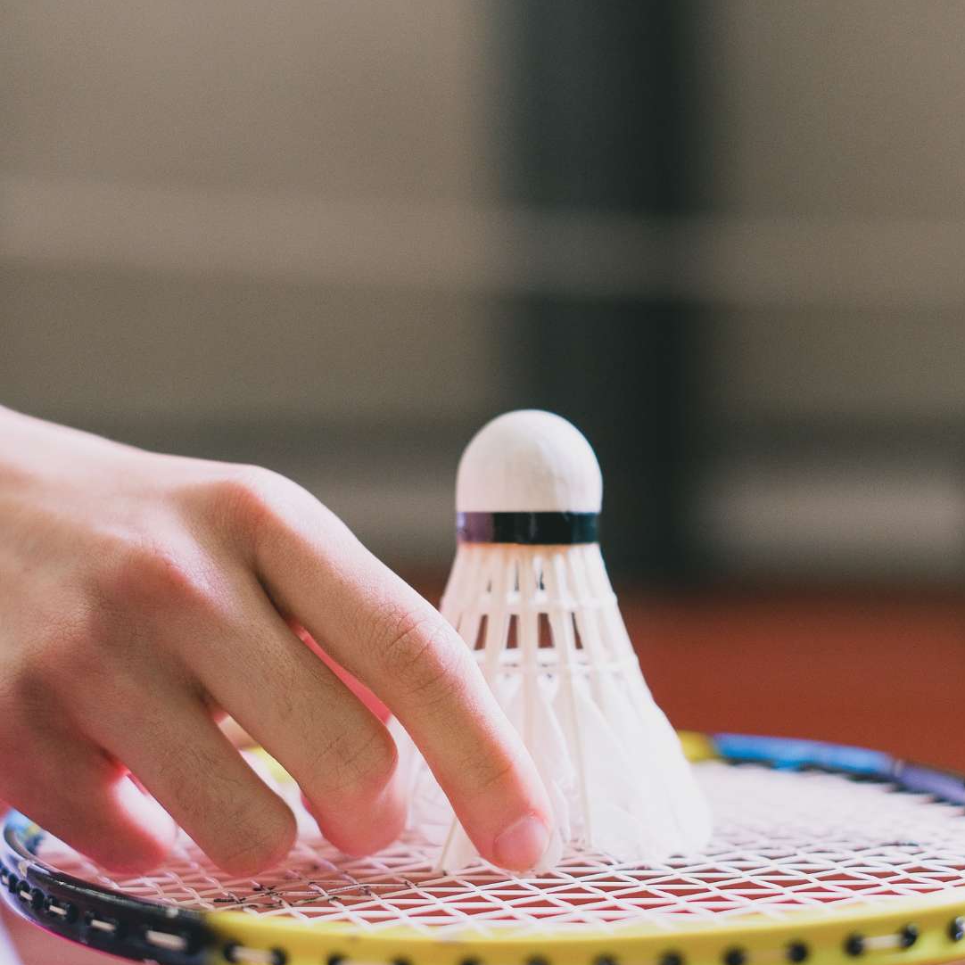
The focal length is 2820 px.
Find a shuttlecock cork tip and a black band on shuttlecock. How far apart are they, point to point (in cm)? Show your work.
Shuttlecock cork tip: at (530, 466), depth: about 51.1 cm
Black band on shuttlecock: at (528, 528), depth: about 51.8 cm
Difference in the image plane: about 1.1 cm
Depth difference = 51.8 - 51.1 = 0.7 cm
Distance = sqrt(difference in the image plane^2 + depth difference^2) = sqrt(1.1^2 + 0.7^2) = 1.3 cm
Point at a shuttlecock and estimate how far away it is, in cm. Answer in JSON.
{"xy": [556, 654], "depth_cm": 53.9}
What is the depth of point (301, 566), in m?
0.46
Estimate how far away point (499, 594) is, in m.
0.53
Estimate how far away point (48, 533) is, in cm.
47.0
